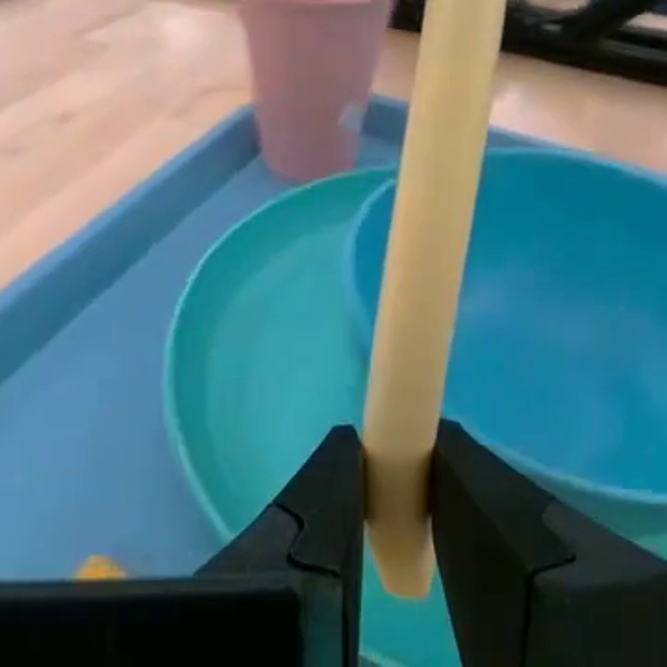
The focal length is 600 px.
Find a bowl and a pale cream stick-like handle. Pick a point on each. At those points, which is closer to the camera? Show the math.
Bowl: pixel (653, 378), depth ≈ 22.8 cm
Pale cream stick-like handle: pixel (423, 276), depth ≈ 9.1 cm
Compare the depths: 9.1 < 22.8
Answer: pale cream stick-like handle
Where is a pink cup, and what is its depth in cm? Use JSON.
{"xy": [315, 37], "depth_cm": 28.5}
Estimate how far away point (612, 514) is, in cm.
14.1
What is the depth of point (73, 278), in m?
0.271
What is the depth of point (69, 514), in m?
0.213
